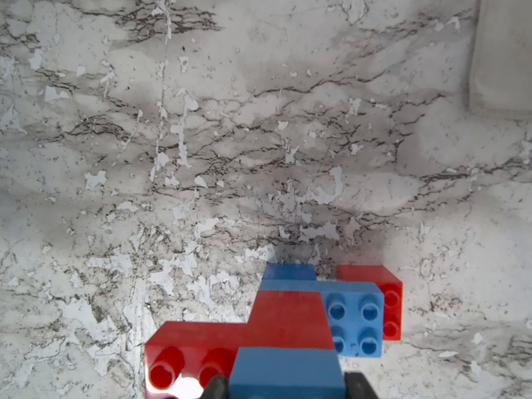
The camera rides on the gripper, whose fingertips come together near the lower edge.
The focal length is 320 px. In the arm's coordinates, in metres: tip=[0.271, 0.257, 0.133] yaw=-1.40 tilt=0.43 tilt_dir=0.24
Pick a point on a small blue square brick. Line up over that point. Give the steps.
Small blue square brick: pixel (287, 391)
Going straight down, the gripper lands at: (280, 396)
Offset right in the image ≈ 0.003 m
Offset up in the image ≈ 0.009 m
Image right, in the arm's axes = (cos(yaw), sin(yaw)) = (cos(-1.40), sin(-1.40)) = (0.170, -0.985)
Image up, in the arm's axes = (-sin(yaw), cos(yaw)) = (0.985, 0.170)
Move = offset right · image right + offset up · image up = 0.003 · (0.170, -0.985) + 0.009 · (0.985, 0.170) = (0.009, -0.001) m
Target = tip + move = (0.271, 0.257) + (0.009, -0.001) = (0.280, 0.256) m
Length of the move = √(0.009² + (-0.001)²) = 0.009 m
Already lined up (within 0.02 m)? 0.009 < 0.02, so yes
